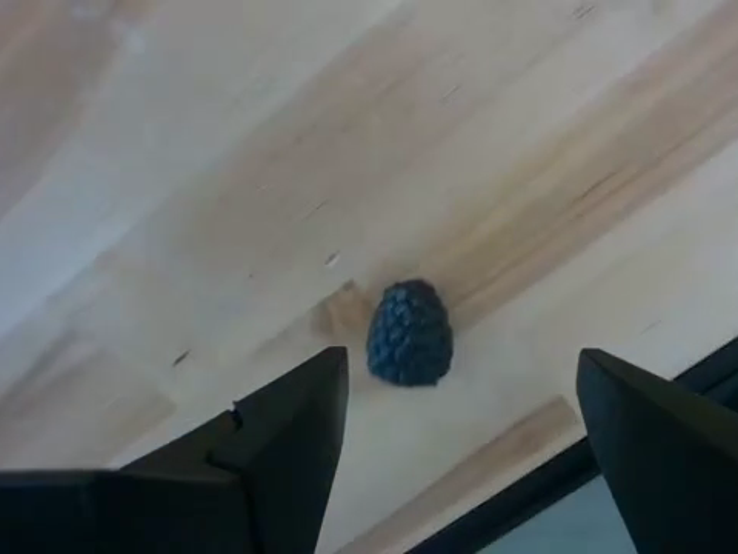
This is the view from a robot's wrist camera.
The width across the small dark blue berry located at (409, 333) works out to 0.9 inches.
